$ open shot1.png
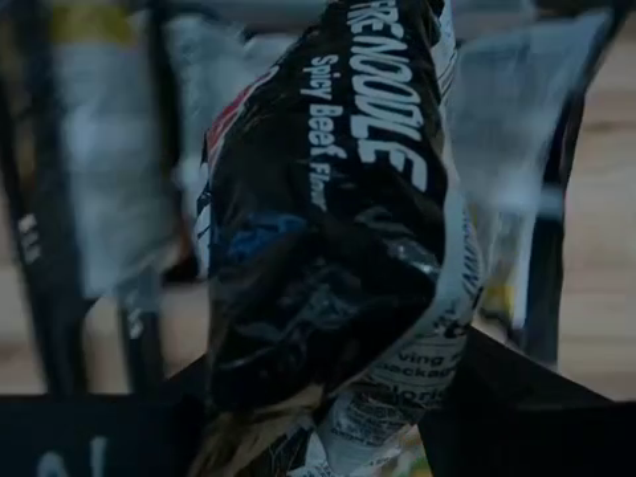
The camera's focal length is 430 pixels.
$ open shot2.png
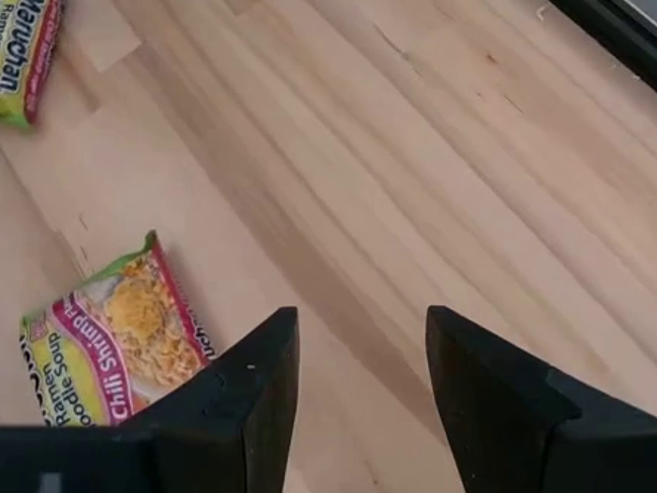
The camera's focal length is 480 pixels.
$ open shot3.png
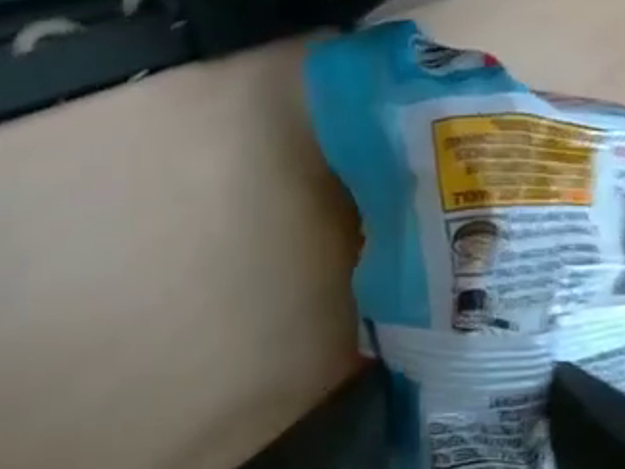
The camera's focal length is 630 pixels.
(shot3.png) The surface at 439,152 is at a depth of 90 mm.
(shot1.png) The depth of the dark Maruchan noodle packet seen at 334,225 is 67 mm.
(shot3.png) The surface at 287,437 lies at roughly 75 mm from the camera.
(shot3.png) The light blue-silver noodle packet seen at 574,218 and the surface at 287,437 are 58 mm apart.
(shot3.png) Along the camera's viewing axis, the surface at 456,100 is 91 mm out.
